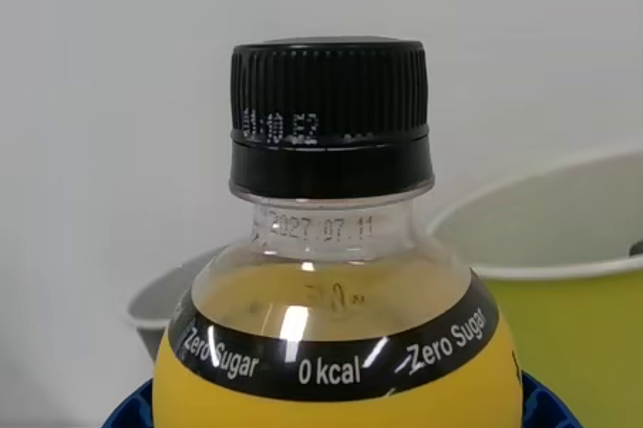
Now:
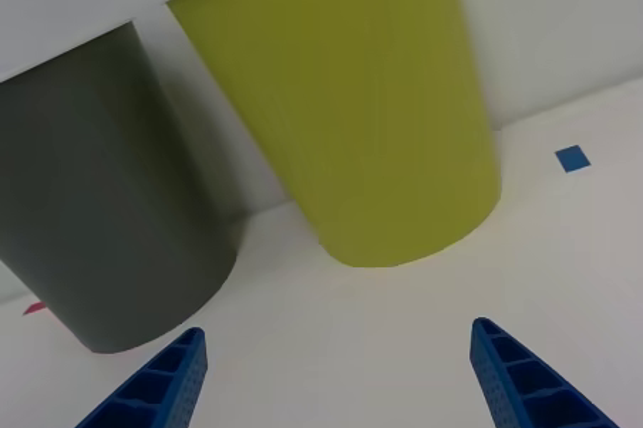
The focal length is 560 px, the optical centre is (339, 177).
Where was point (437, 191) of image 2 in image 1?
out of view
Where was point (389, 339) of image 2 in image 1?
out of view
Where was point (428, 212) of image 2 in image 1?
out of view
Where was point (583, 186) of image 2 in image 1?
out of view
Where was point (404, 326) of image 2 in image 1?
out of view
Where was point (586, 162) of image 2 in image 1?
out of view
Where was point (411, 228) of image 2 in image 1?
out of view
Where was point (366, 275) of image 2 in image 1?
out of view
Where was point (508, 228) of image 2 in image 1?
out of view
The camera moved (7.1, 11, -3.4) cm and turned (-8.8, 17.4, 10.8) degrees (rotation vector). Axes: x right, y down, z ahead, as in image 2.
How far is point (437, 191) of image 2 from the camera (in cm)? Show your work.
In image 1: out of view, so can't triangulate
Depth ~ 39.0 cm
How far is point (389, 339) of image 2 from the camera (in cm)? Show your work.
In image 1: out of view, so can't triangulate
Depth ~ 34.6 cm
